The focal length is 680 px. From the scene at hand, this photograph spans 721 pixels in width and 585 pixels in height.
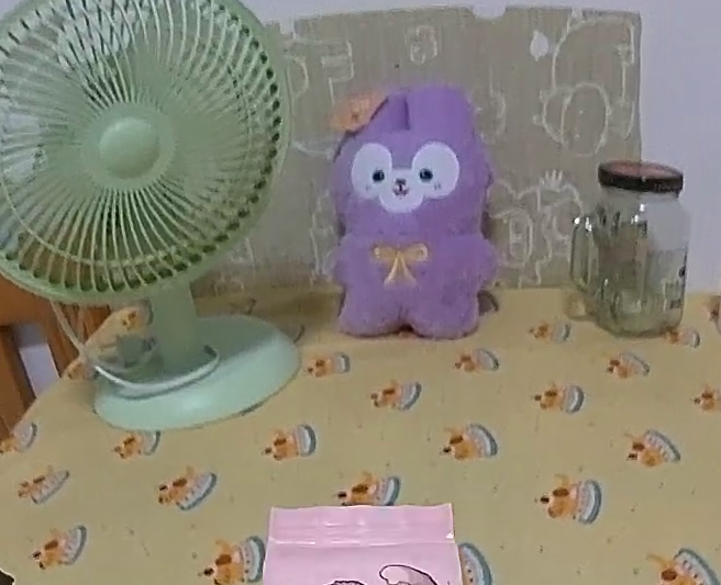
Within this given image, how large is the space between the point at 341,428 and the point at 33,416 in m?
0.27

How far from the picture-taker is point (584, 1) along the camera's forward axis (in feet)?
1.85

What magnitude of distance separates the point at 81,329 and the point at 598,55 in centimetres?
58.7

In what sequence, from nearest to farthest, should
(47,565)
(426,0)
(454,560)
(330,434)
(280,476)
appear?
1. (454,560)
2. (47,565)
3. (280,476)
4. (330,434)
5. (426,0)

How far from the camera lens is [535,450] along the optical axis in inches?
15.88

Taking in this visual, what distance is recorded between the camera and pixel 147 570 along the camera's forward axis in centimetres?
33.4

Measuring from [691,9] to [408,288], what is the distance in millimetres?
387

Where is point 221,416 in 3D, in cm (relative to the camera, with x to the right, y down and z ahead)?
(-10.2, 8.9, 48.3)

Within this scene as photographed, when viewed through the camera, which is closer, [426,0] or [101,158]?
[101,158]

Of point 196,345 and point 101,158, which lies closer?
point 101,158

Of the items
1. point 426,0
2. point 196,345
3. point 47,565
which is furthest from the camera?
point 426,0

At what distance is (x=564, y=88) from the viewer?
0.60 m

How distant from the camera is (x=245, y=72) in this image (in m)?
0.41

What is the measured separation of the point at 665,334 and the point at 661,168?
144mm

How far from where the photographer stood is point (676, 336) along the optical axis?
547 millimetres

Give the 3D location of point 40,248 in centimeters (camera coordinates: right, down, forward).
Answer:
(-19.3, -3.6, 38.4)

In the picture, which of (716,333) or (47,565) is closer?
(47,565)

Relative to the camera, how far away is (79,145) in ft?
1.20

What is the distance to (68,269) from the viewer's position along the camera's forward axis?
397 mm

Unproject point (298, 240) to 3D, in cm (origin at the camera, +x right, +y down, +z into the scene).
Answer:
(-6.1, -5.3, 68.1)

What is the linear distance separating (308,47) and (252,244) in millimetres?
208

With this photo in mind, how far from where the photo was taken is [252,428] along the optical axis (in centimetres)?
46.5

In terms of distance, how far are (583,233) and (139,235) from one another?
0.36m
